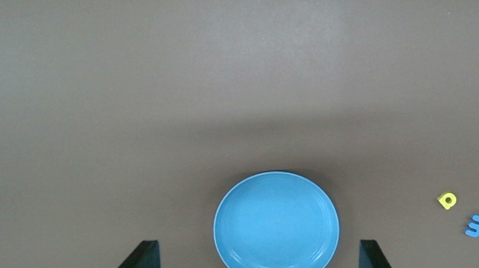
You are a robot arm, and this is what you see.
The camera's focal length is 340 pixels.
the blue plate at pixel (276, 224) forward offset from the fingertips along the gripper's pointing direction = 37 cm
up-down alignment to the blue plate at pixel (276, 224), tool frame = 14 cm down
